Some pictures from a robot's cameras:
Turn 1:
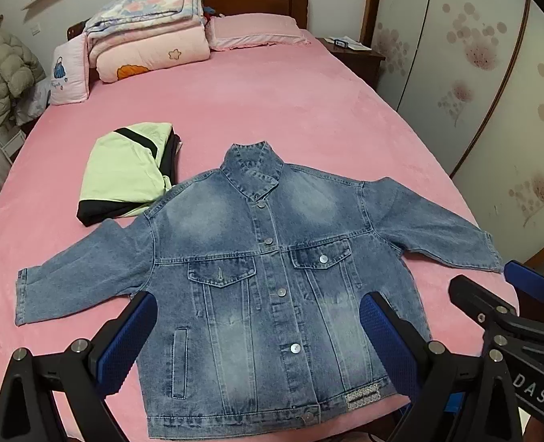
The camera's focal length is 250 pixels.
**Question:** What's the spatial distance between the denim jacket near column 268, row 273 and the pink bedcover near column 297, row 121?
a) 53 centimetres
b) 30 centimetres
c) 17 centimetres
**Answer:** a) 53 centimetres

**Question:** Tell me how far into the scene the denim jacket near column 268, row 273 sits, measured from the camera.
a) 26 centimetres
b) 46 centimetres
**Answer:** b) 46 centimetres

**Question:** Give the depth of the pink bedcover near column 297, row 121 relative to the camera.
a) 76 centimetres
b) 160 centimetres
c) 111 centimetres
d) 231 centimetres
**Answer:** a) 76 centimetres

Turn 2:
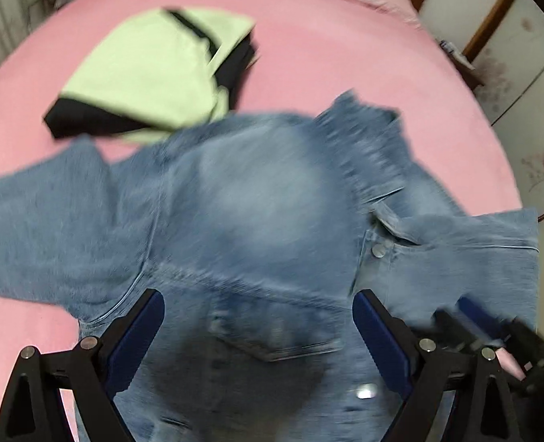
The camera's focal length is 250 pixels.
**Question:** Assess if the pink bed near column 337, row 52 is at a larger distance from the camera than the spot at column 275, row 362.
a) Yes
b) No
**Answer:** a) Yes

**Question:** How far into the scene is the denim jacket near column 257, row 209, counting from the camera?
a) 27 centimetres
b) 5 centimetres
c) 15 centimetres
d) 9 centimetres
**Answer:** a) 27 centimetres

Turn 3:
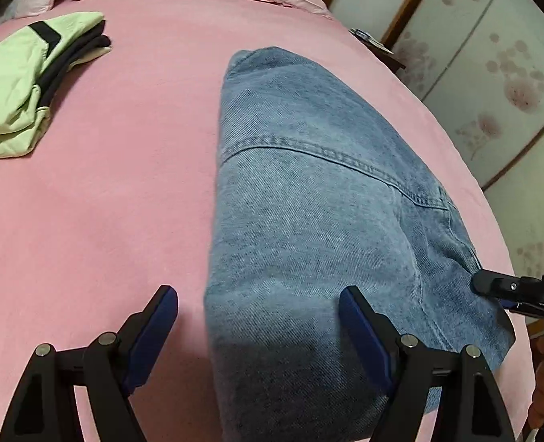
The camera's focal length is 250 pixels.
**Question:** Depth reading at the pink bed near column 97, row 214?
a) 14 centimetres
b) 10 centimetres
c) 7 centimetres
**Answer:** a) 14 centimetres

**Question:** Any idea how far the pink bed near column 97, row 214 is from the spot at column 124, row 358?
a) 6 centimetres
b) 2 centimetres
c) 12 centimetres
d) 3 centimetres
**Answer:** c) 12 centimetres

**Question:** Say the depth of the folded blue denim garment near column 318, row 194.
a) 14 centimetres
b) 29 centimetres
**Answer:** a) 14 centimetres

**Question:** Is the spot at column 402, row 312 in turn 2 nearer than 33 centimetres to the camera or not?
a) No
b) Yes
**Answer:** b) Yes

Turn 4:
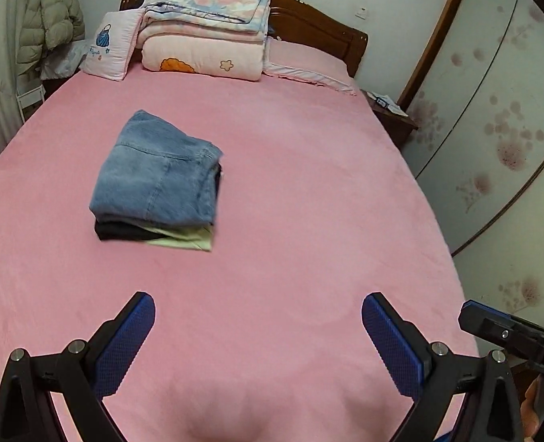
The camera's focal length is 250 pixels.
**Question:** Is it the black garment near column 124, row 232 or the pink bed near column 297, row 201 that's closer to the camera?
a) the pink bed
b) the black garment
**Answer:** b) the black garment

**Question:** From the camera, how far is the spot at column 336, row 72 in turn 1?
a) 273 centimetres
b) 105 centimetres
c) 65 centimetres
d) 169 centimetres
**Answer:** b) 105 centimetres

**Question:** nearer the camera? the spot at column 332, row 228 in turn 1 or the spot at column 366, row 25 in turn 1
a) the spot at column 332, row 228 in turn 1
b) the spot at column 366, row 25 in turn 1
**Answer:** a) the spot at column 332, row 228 in turn 1

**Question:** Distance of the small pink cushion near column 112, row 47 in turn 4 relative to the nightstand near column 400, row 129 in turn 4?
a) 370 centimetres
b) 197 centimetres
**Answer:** b) 197 centimetres

